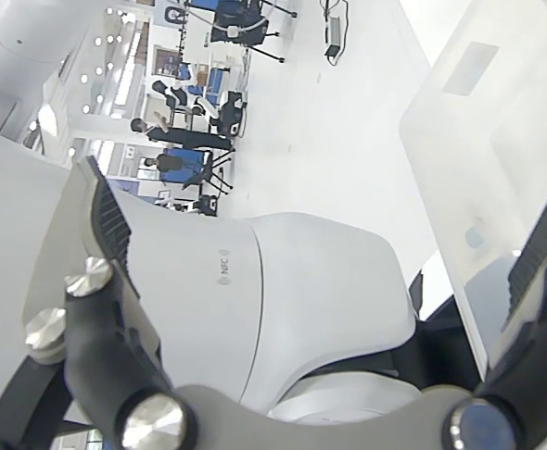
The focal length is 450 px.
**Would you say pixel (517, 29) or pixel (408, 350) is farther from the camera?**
pixel (408, 350)

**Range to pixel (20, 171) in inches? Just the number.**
16.8

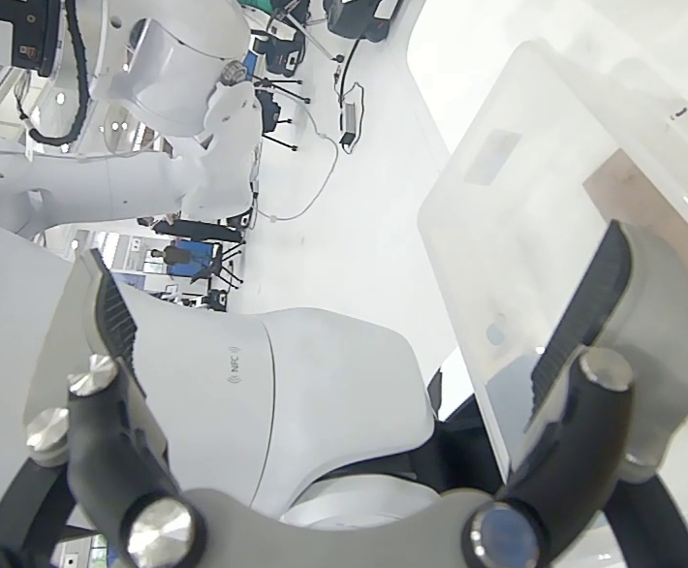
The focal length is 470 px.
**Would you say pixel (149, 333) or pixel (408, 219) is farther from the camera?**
pixel (408, 219)

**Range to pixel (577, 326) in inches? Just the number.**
3.6

